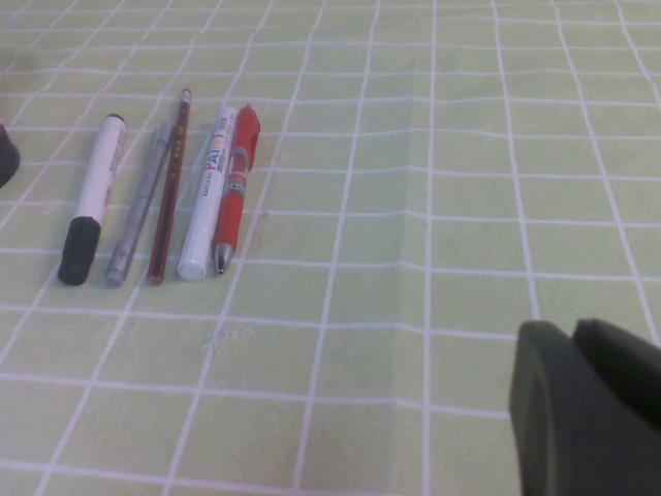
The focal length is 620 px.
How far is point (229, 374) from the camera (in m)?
0.273
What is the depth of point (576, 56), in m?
0.456
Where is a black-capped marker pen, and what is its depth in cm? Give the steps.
Position in the image: (84, 233)
Edge pixels: (80, 196), (106, 203)
Size in the image = sqrt((106 - 80)^2 + (203 - 196)^2) = 27 px
Physical size ≈ 1.5 cm
Distance from the camera = focal length * physical size / size in the image = 620 * 1.5 / 27 = 34.4 cm
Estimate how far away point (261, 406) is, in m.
0.260
